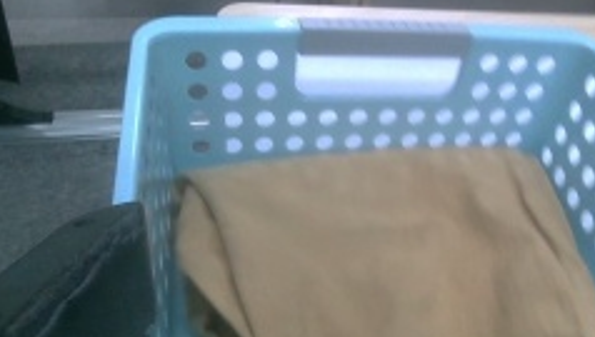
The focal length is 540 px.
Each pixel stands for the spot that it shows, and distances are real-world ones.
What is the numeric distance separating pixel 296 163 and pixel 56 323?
19.8 centimetres

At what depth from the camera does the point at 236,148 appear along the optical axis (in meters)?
0.267

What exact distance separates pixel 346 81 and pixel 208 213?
0.090 meters

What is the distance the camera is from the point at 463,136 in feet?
0.927

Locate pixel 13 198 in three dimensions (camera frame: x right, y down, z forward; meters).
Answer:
(-0.549, 0.060, 1.098)

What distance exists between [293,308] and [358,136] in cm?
10.5

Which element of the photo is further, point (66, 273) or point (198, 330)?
point (198, 330)

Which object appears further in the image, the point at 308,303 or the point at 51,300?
the point at 308,303

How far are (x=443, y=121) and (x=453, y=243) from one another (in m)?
0.068

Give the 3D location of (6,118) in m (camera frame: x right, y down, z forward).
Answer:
(-0.617, -0.105, 1.209)

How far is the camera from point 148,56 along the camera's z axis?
22.0 centimetres

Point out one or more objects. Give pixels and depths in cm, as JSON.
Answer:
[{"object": "cloth", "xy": [398, 303], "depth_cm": 21.1}, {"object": "basket", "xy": [378, 33], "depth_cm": 24.0}]

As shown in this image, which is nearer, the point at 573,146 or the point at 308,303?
the point at 308,303

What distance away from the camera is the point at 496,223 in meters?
0.240

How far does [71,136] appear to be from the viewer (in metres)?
1.223

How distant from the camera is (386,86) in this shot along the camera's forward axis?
0.847 ft

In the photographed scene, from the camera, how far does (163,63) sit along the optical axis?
0.232 metres

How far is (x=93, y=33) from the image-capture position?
1.451 m
